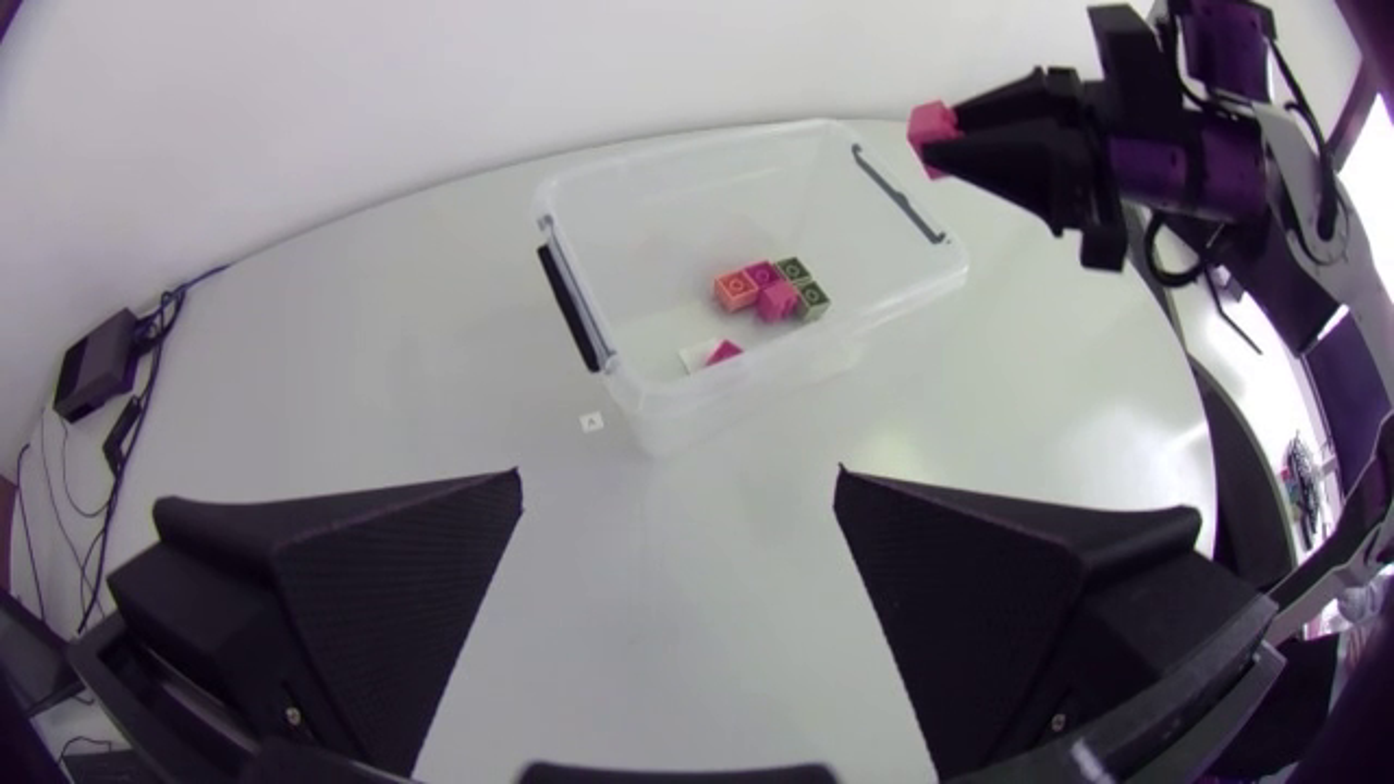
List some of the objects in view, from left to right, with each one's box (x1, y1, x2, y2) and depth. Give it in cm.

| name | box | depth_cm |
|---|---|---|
| clear plastic storage box | [536, 120, 967, 455] | 40.5 |
| orange cube | [714, 270, 760, 311] | 48.0 |
| dark green cube | [795, 279, 830, 322] | 48.2 |

